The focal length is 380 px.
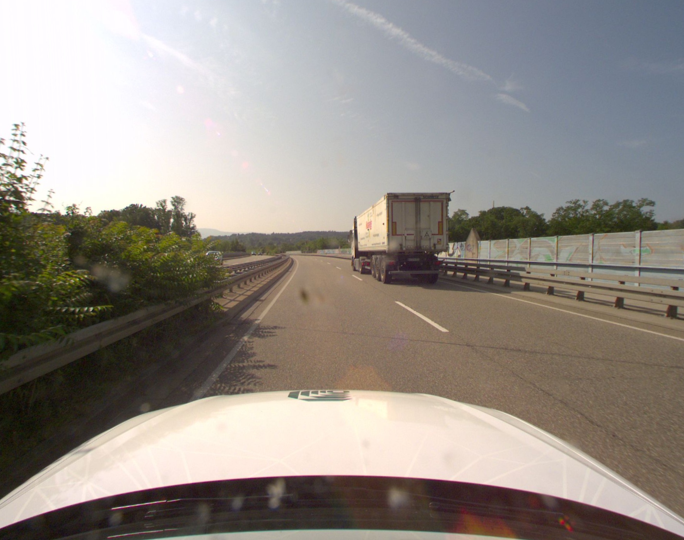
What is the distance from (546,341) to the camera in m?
6.45

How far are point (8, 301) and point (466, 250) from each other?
2582 cm

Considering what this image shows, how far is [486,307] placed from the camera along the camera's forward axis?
10124 mm

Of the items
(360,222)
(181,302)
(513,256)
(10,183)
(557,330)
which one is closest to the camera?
(10,183)

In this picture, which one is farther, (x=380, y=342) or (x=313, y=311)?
(x=313, y=311)

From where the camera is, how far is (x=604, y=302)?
10.7 m

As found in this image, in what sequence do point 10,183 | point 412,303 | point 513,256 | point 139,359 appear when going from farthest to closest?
point 513,256 → point 412,303 → point 139,359 → point 10,183

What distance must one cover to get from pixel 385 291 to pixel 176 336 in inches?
351

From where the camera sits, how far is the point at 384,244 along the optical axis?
1634 cm

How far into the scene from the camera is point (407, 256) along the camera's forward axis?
50.5ft

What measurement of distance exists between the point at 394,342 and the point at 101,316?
4.25m

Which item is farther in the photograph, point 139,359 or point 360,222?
point 360,222

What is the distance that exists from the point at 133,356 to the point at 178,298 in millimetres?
1192

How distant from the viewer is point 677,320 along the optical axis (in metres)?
8.01

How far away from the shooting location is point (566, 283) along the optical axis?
37.5 ft

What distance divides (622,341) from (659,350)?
23.4 inches

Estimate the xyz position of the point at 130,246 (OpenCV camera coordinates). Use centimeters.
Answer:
(-302, -33, 511)

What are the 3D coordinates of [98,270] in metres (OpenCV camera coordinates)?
(-3.43, 0.00, 5.03)

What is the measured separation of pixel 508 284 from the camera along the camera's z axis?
595 inches

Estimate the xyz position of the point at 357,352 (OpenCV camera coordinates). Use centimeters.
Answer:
(21, 120, 573)

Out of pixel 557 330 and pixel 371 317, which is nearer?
pixel 557 330

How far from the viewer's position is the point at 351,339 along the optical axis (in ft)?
21.2

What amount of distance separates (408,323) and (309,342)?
7.92 feet
